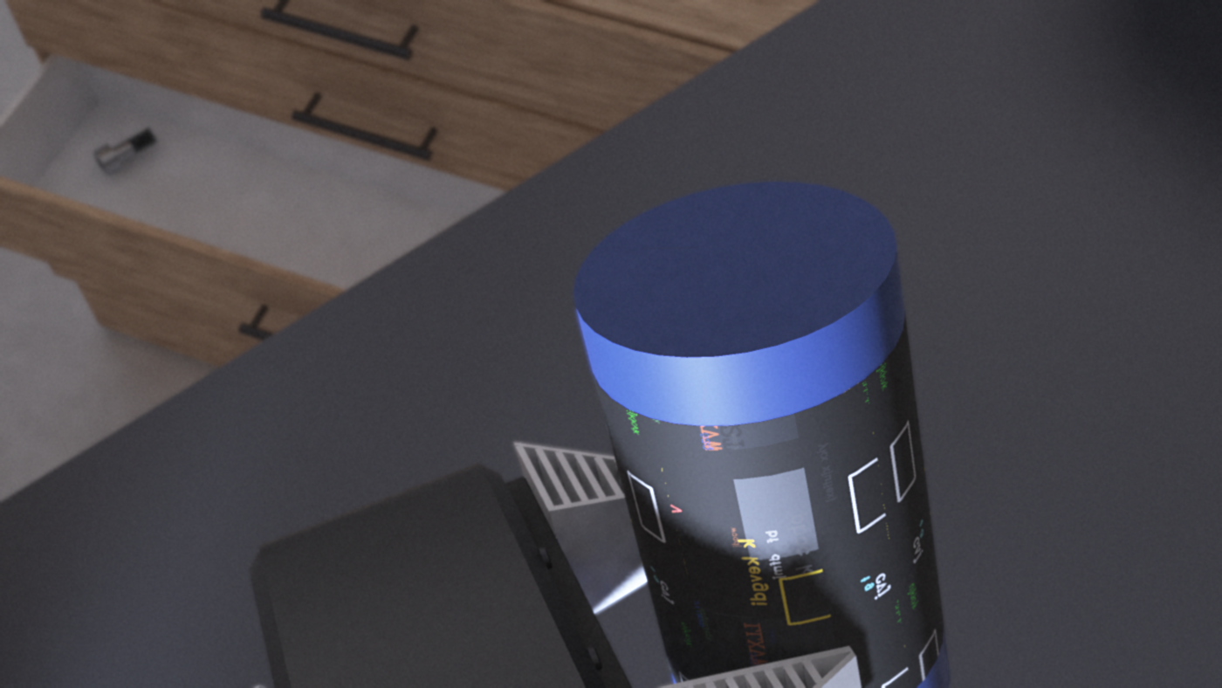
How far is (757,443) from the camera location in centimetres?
28.1

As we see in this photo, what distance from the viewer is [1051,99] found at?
34.23 inches

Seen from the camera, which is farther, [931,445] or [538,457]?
[931,445]

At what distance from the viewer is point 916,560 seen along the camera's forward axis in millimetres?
314

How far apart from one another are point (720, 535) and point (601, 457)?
7.7 centimetres

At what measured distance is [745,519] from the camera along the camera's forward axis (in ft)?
0.956

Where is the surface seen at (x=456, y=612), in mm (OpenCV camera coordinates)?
(-32, 55, 320)

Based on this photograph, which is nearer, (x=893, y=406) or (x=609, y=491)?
(x=893, y=406)

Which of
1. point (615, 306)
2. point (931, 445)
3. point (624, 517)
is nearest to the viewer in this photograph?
point (615, 306)

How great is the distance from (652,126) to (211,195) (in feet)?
3.065

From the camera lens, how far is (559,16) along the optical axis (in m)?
1.274

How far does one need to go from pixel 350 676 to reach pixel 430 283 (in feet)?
1.688

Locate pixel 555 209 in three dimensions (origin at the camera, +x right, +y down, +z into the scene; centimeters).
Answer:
(-3.0, -7.2, 83.9)

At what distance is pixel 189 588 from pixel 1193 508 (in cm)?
46.7

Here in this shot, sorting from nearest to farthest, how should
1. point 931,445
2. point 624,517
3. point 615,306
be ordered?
point 615,306
point 624,517
point 931,445

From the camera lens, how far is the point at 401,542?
0.343m

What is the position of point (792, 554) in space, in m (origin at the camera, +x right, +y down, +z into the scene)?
(0.034, 0.040, 0.295)

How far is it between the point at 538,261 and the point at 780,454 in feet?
1.789

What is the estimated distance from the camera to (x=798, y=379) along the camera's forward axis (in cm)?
27.5

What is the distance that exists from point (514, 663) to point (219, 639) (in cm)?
44.1

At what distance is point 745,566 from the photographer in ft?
0.978

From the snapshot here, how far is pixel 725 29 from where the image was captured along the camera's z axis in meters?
1.250
